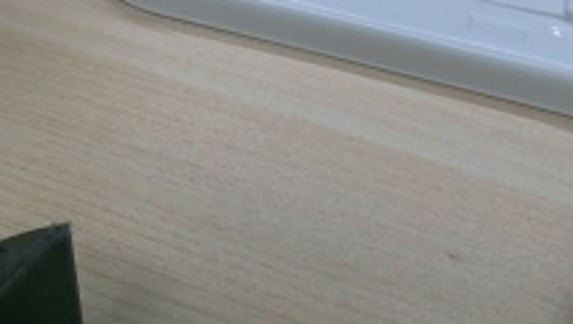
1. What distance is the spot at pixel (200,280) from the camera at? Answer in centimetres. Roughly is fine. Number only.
10
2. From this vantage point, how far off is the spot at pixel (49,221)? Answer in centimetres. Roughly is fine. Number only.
11
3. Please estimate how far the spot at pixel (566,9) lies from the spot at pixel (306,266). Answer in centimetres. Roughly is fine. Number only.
7
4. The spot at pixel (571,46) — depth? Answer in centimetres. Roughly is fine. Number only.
11
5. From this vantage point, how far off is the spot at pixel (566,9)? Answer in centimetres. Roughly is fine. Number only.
12
